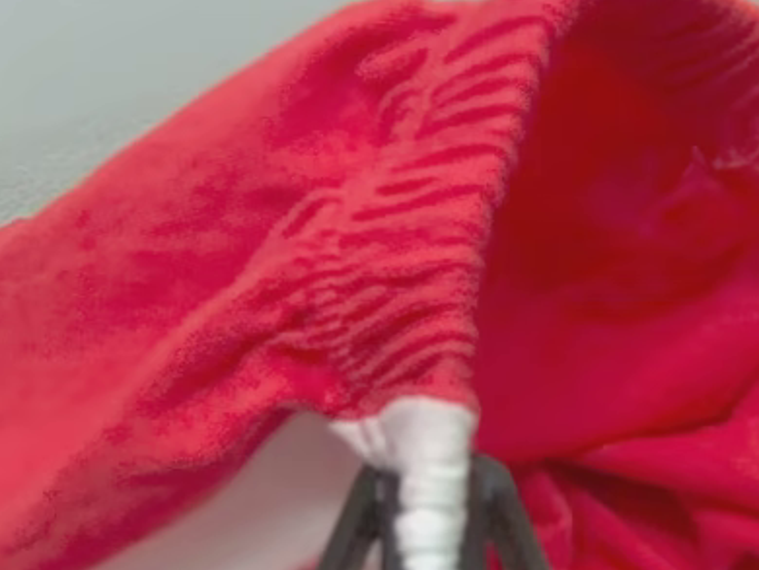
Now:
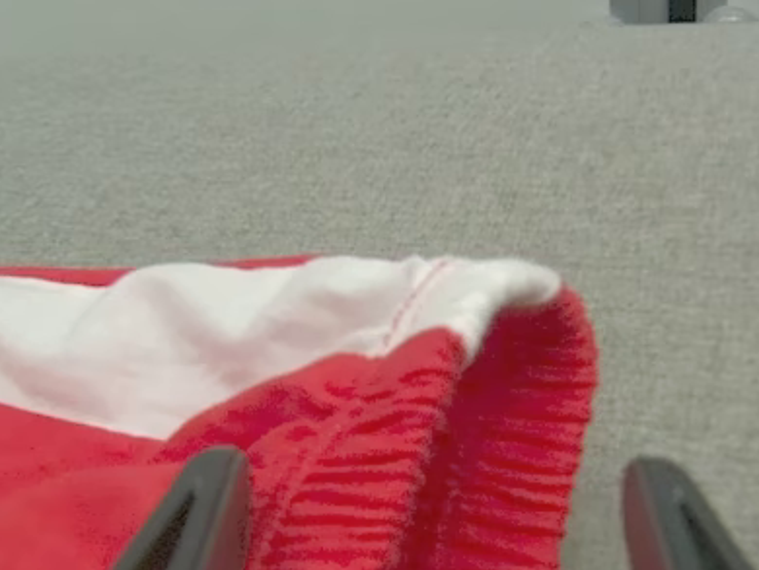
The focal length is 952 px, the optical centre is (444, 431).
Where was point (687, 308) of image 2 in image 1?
hidden
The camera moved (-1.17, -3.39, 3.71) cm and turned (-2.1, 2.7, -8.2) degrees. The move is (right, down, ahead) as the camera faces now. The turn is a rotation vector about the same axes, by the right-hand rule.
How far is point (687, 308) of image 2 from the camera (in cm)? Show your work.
In image 1: hidden, so can't triangulate
Estimated depth ≈ 18.5 cm
